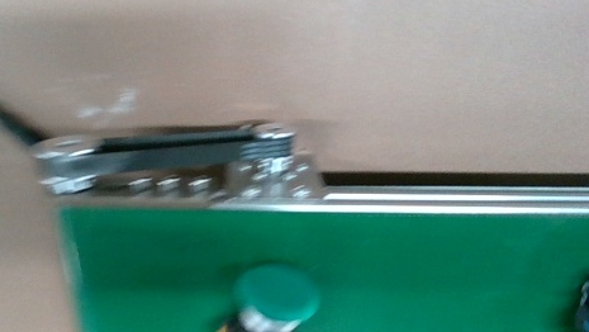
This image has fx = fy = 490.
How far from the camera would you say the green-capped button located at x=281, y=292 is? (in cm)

25.4cm

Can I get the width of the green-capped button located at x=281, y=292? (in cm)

2.9cm

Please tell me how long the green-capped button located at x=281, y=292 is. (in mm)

43mm

